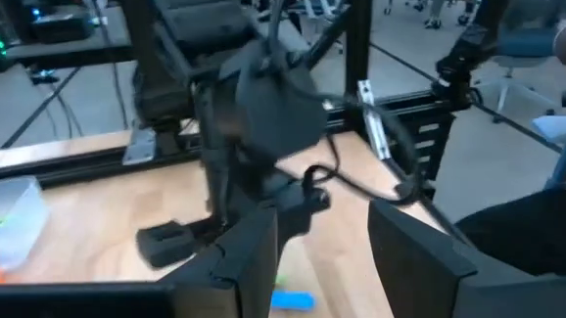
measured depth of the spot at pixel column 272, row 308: 347 mm
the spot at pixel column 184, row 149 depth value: 590 mm
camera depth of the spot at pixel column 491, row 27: 576 mm
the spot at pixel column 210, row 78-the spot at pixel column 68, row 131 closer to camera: the spot at pixel column 210, row 78
